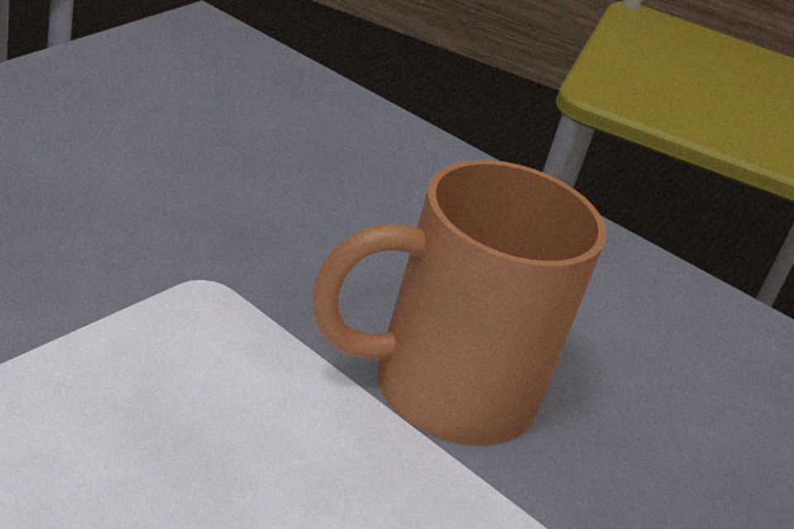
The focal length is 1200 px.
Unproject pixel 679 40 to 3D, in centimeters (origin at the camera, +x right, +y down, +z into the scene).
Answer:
(41.8, -33.3, 177.3)

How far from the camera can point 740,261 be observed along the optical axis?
2211 mm

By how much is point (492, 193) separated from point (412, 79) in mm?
2060

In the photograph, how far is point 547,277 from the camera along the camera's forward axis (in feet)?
1.407

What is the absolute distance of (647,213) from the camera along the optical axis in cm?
227.7

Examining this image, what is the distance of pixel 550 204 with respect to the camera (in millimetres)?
481

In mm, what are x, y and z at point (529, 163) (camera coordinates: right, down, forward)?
(259, -198, 2334)

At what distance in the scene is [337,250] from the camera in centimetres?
44.3

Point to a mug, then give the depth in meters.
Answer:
[473,298], 0.436 meters

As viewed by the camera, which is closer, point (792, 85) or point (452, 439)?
point (452, 439)

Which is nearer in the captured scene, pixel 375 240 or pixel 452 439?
pixel 375 240

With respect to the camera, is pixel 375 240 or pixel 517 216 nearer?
pixel 375 240

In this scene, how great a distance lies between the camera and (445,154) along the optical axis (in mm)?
662

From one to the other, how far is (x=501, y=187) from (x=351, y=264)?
7.8cm

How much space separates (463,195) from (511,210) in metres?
0.023

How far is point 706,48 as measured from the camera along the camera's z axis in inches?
69.73

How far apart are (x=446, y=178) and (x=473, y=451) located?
4.28 inches

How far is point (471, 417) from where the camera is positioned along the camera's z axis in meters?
0.466
